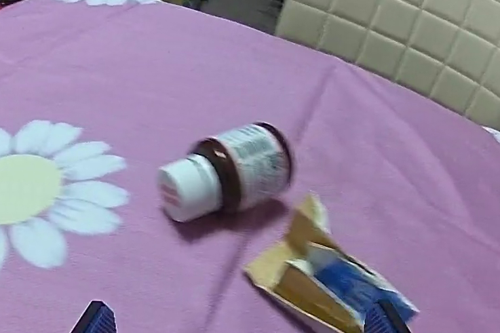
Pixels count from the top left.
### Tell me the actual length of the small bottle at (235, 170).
7.3 centimetres.

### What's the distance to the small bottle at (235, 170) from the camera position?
21.1 centimetres.

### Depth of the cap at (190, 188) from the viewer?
20.6 centimetres.

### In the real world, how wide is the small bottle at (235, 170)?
4.1 centimetres.

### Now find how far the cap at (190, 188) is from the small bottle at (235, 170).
2.4 centimetres.

